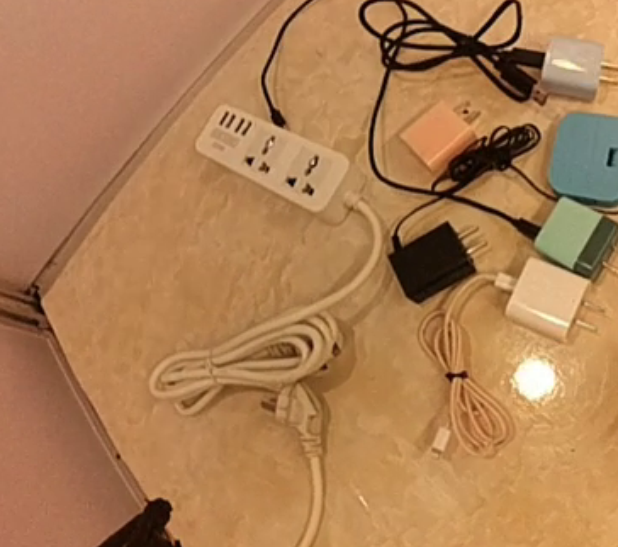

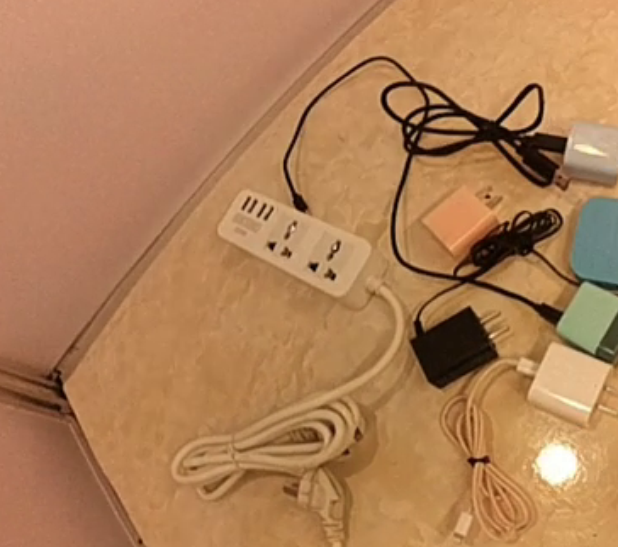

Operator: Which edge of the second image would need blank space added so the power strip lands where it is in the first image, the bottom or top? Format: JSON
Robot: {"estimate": "bottom"}
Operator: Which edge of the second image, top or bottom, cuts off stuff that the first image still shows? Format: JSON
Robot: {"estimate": "bottom"}
